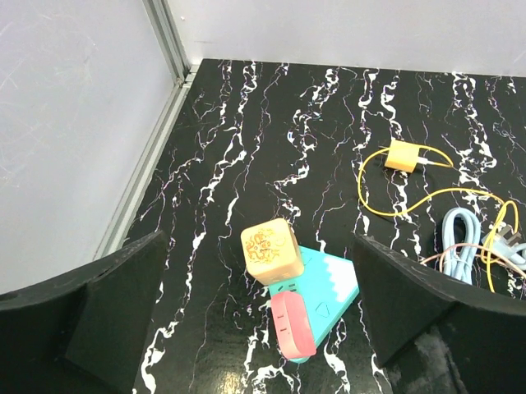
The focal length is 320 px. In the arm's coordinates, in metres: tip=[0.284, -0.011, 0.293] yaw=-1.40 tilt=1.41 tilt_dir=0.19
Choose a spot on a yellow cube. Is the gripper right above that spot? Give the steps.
Yellow cube: at (271, 249)
Spot straight below the gripper: (277, 322)
Offset right in the picture ~ -0.004 m
Offset up in the picture ~ 0.075 m
Picture right, in the arm's axes = (cos(yaw), sin(yaw)) = (cos(-1.40), sin(-1.40)) = (0.170, -0.985)
Picture up, in the arm's axes = (-sin(yaw), cos(yaw)) = (0.985, 0.170)
Move = offset right * picture right + offset up * picture up = -0.004 * (0.170, -0.985) + 0.075 * (0.985, 0.170) = (0.073, 0.017) m
Goal = tip + move = (0.284, -0.011) + (0.073, 0.017) = (0.357, 0.006) m
Distance to move = sqrt(0.073**2 + 0.017**2) = 0.075 m
Lined up (within 0.02 m)? 0.075 >= 0.02, so no
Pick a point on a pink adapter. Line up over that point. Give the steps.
Pink adapter: at (288, 305)
Spot straight below the gripper: (277, 322)
Offset right in the picture ~ 0.011 m
Offset up in the picture ~ 0.016 m
Picture right, in the arm's axes = (cos(yaw), sin(yaw)) = (cos(-1.40), sin(-1.40)) = (0.170, -0.985)
Picture up, in the arm's axes = (-sin(yaw), cos(yaw)) = (0.985, 0.170)
Move = offset right * picture right + offset up * picture up = 0.011 * (0.170, -0.985) + 0.016 * (0.985, 0.170) = (0.018, -0.008) m
Goal = tip + move = (0.284, -0.011) + (0.018, -0.008) = (0.302, -0.019) m
Distance to move = sqrt(0.018**2 + (-0.008)**2) = 0.01970 m
Lined up already (within 0.02 m)? 0.01970 < 0.02, so yes
